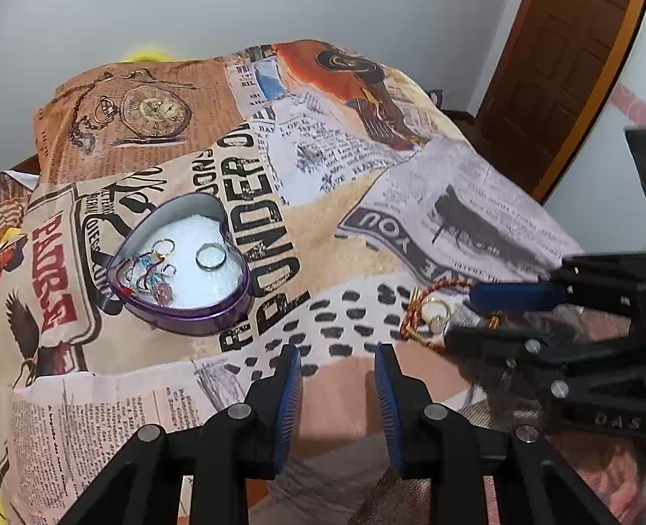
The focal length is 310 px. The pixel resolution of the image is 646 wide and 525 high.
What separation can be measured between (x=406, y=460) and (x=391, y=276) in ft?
0.44

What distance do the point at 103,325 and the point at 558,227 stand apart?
18.70 inches

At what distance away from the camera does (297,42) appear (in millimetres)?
622

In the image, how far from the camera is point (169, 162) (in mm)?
348

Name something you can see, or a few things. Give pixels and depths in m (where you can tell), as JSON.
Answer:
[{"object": "plain ring", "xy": [212, 258]}, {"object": "purple heart-shaped tin", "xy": [179, 275], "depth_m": 0.191}]

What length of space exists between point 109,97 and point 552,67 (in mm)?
2080

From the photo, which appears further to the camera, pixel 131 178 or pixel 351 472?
pixel 131 178

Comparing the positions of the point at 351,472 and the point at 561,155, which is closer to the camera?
the point at 351,472

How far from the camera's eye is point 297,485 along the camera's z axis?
10.8cm

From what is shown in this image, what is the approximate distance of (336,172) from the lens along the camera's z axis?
0.28 metres

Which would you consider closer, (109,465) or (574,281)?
(109,465)

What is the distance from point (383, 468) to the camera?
108mm

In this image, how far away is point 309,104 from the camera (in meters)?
0.40

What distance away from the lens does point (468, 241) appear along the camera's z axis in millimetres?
240

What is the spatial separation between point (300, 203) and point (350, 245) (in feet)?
0.27

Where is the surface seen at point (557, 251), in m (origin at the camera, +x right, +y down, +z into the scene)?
(0.253, -0.016, 0.261)

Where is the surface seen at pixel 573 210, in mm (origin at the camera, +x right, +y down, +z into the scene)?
(1006, -226, 917)

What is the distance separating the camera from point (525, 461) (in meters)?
0.05
